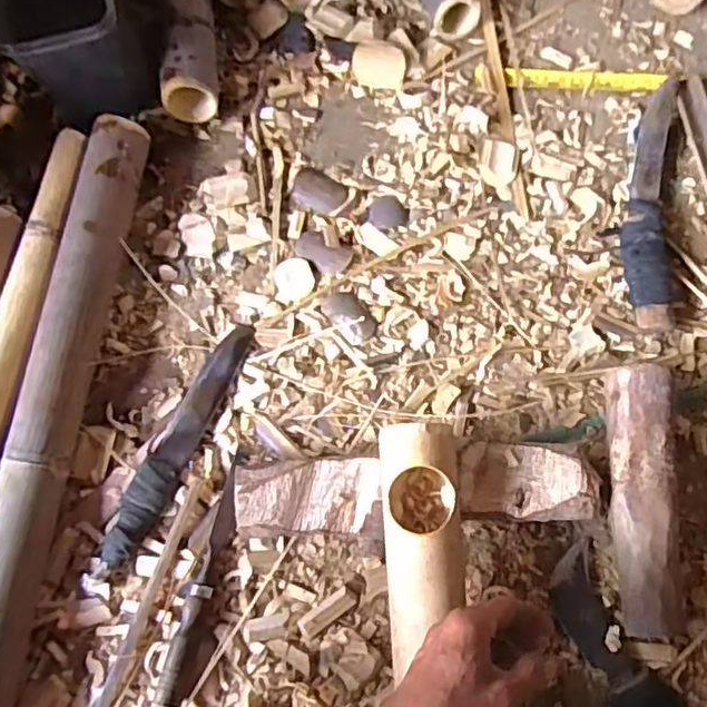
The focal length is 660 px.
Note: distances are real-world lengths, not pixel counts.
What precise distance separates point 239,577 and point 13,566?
18.9cm

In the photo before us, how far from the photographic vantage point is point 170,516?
64.1 centimetres

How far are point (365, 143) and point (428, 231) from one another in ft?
0.416

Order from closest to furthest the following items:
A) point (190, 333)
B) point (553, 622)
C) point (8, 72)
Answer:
point (553, 622), point (190, 333), point (8, 72)

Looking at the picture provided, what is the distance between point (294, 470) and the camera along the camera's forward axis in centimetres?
60.1

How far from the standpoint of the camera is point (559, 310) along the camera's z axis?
67.7cm

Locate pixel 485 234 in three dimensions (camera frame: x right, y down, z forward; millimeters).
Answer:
(143, -125, 711)

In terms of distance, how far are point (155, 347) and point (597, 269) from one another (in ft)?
1.528

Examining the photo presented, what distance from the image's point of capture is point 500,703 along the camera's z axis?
0.376m

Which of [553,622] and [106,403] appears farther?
[106,403]

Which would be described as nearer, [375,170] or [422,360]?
[422,360]

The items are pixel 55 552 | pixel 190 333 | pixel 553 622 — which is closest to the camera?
pixel 553 622

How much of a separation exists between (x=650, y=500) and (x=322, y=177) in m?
0.479

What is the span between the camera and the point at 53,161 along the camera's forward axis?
743 mm

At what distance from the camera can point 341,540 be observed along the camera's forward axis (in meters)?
0.629

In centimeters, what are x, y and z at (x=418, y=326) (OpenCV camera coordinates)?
(6.8, -2.6, 68.3)

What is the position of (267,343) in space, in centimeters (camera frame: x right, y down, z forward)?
(-8.4, -0.7, 69.6)

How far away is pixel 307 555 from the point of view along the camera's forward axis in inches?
24.79

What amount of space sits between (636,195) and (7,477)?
67.4 centimetres

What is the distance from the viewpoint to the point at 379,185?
0.743m

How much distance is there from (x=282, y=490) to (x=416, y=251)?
0.947 feet

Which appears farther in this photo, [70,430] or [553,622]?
[70,430]

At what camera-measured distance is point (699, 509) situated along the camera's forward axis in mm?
600
